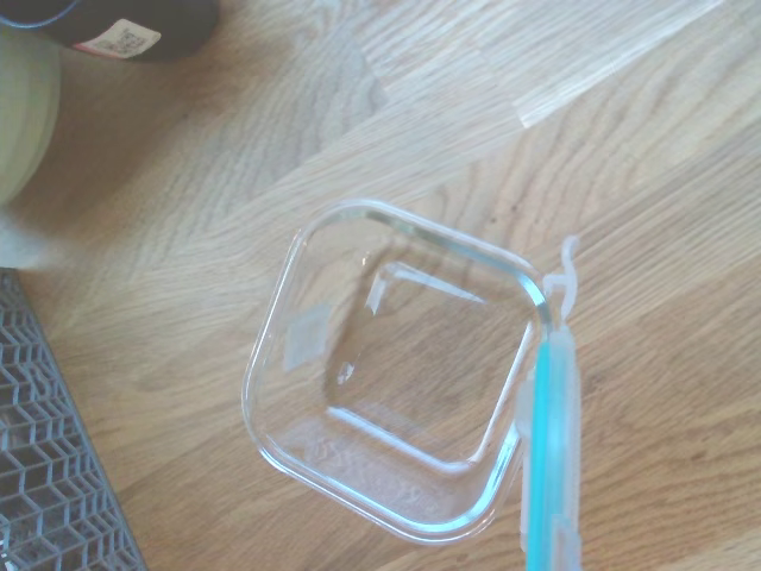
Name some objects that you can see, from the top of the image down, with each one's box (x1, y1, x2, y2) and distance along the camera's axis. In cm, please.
clear plastic lid: [244, 201, 553, 542], 36.4 cm
gray metal basket: [0, 269, 145, 571], 38.8 cm

